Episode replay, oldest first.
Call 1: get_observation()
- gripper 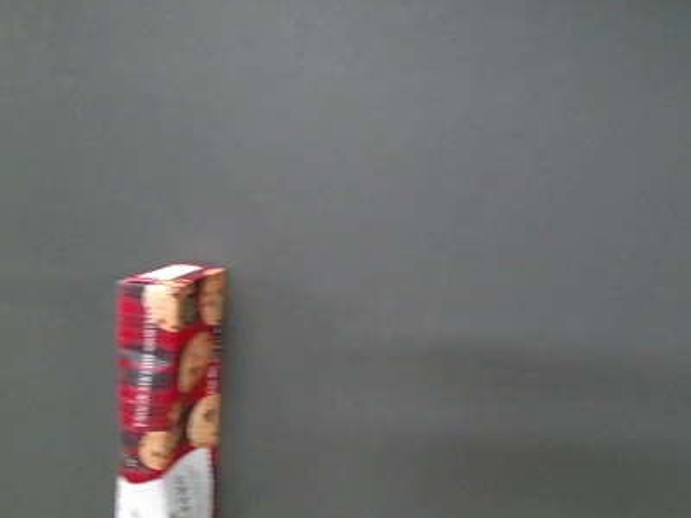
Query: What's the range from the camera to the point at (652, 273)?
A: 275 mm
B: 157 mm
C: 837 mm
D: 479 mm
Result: D
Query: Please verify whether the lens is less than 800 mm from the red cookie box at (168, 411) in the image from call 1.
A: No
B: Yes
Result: B
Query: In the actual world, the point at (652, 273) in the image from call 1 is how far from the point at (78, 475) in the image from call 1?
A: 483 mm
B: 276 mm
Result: A
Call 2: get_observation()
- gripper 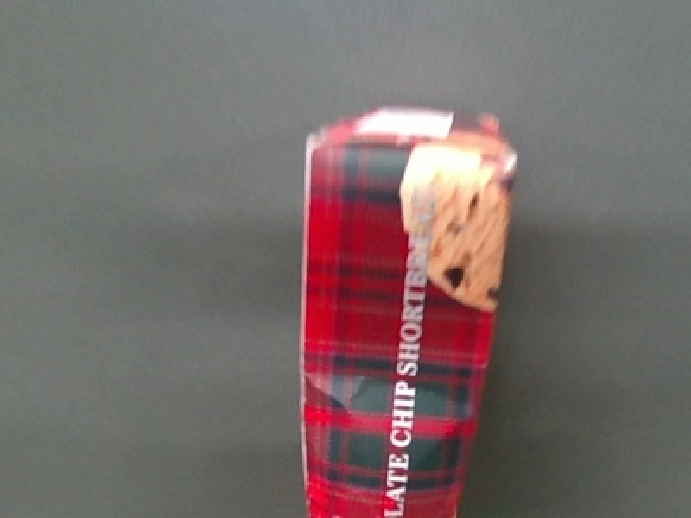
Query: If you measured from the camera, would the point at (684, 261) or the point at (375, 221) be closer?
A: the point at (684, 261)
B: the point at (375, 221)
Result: B
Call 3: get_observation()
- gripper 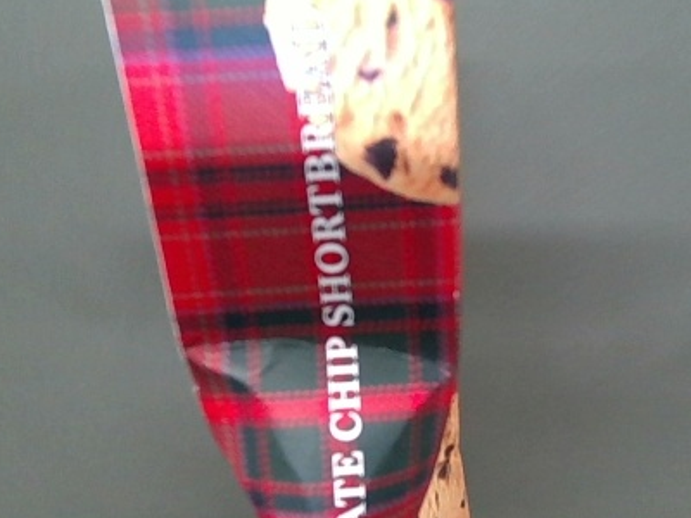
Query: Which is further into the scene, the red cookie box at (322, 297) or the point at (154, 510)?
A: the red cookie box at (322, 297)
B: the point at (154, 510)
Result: B
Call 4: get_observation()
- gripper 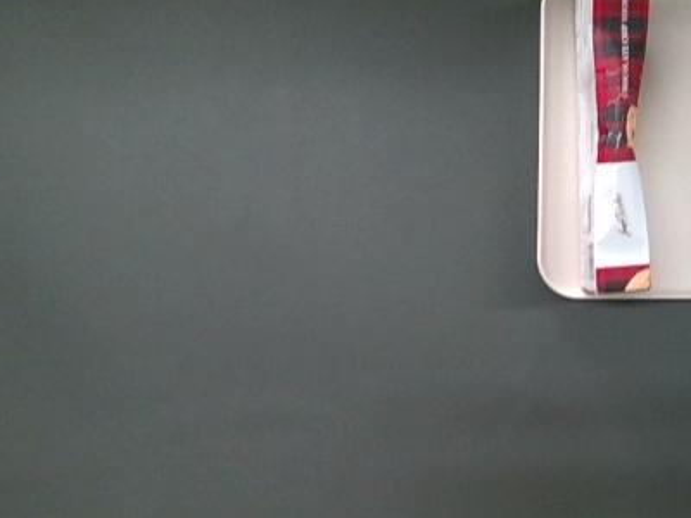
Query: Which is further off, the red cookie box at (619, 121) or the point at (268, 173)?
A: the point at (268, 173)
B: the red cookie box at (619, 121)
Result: A
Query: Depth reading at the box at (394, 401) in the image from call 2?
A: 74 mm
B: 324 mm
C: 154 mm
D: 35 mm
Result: C
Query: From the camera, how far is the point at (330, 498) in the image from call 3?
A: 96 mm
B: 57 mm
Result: A
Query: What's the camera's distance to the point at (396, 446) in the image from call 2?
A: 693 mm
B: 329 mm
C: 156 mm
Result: C
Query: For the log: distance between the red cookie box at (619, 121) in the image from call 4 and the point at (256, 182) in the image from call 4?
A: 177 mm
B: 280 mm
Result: B
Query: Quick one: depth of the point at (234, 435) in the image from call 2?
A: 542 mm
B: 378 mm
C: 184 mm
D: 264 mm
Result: D
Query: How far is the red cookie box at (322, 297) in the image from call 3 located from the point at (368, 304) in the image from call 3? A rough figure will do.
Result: 7 mm.
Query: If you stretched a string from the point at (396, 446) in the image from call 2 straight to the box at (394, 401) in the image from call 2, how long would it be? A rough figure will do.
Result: 11 mm.
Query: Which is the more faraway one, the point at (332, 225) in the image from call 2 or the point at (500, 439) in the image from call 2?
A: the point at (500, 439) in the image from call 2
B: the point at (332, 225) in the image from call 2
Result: A
